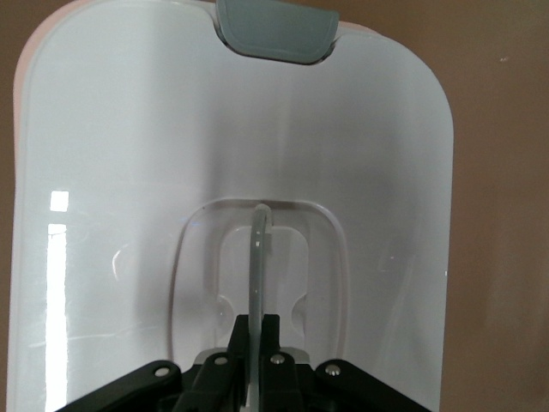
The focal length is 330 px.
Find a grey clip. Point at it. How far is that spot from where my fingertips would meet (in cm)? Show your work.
Where the fingertips would meet: pixel (256, 335), depth ≈ 16.4 cm
Grey clip: pixel (266, 29), depth ≈ 19.3 cm
Forward = object depth - fingertip depth = 19.3 - 16.4 = 2.9 cm
Right of the fingertips ≈ 0.4 cm
Down from the fingertips ≈ -16.7 cm
Distance = √(forward² + right² + down²) = √(2.9² + 0.4² + (-16.7)²) = 17.0 cm
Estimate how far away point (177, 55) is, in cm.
18.7
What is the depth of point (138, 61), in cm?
18.1
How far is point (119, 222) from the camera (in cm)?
19.2
